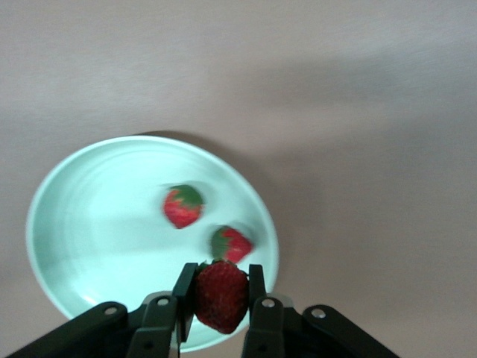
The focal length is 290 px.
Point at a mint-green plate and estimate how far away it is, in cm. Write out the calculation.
Pixel: (103, 244)
Opposite edges: (26, 239), (263, 203)
Size in the image = √((263 − 26)² + (239 − 203)²) = 240 px
Actual size ≈ 18.7 cm
Depth = focal length × actual size ÷ size in the image = 290 × 18.7 ÷ 240 = 22.6 cm
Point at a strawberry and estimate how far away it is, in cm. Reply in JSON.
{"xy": [220, 300], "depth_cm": 13.4}
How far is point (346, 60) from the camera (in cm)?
21.0
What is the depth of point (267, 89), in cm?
21.6
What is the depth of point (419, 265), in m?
0.263
